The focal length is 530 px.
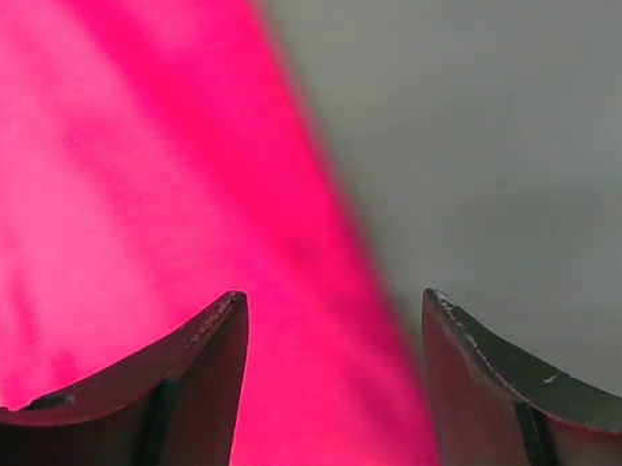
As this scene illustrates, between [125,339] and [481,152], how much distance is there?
8.31 inches

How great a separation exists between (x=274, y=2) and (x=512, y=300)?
11.6cm

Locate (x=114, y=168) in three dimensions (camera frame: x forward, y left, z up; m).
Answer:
(0.224, 0.082, 0.027)

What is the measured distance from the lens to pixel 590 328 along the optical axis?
152mm

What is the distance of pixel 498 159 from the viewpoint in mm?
145

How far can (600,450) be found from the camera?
47mm

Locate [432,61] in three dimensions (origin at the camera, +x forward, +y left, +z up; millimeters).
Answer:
(143, -33, 46)

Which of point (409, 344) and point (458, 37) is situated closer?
point (458, 37)

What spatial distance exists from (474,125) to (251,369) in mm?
148

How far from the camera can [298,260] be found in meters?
0.194

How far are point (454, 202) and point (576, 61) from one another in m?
0.050

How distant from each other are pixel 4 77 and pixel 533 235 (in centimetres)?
22.6

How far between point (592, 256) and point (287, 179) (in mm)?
97

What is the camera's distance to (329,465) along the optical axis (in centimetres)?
23.8

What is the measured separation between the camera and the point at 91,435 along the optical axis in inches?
2.29

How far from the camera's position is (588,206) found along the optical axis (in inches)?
5.43

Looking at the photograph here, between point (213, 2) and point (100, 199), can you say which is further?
point (100, 199)

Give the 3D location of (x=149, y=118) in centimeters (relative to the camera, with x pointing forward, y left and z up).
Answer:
(20.1, 6.0, 4.3)

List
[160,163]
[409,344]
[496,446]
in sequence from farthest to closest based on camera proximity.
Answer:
[160,163] → [409,344] → [496,446]

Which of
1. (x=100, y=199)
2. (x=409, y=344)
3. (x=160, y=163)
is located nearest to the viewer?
(x=409, y=344)

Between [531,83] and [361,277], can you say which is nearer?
[531,83]

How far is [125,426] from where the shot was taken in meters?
0.067

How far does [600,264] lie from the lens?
0.469 feet
